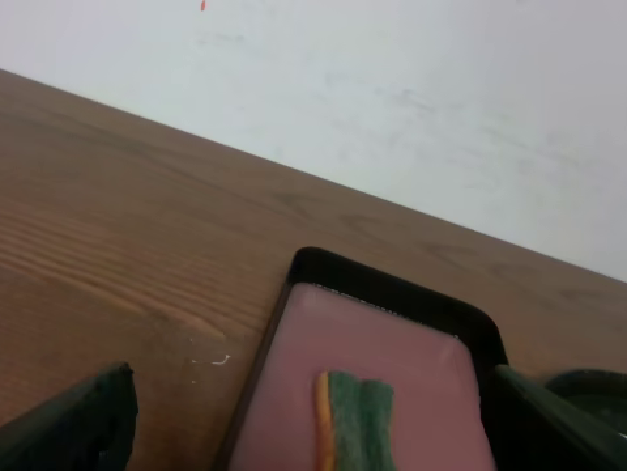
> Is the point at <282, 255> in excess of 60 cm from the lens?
no
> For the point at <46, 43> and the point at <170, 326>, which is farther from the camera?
the point at <46, 43>
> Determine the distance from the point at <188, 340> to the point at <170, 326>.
1.8 cm
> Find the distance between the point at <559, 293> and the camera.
56.0 cm
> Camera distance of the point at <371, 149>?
58.9 cm
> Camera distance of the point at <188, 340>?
30.6 cm
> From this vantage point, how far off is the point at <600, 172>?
57.9 cm
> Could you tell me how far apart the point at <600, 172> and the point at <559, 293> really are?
17.8 cm
